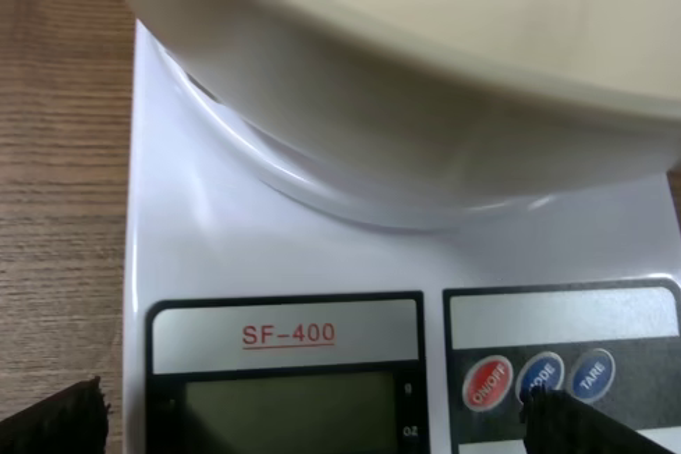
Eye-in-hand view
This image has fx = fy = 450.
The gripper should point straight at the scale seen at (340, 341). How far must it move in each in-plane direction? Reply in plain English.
The lateral and vertical move bringing the gripper in line with the scale is 4 millimetres right and 4 millimetres up.
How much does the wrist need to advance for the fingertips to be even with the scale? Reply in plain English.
To be level with the scale, the gripper must still advance 19 millimetres.
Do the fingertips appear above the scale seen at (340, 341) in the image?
No.
